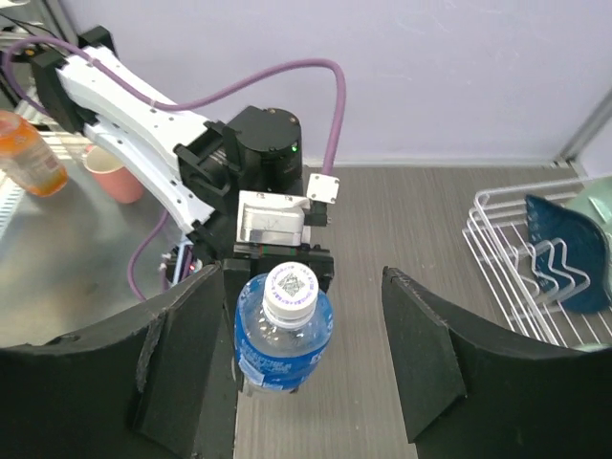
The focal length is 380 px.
**How far in front of the end effector tip, along its axis, is the white cap? [cm]**
2.5 centimetres

**whats the distance gripper tips -> the blue label
[cm]**
11.6 centimetres

**How far sideways must you move the gripper to be aligned with the white cap? [cm]**
left 0.6 centimetres

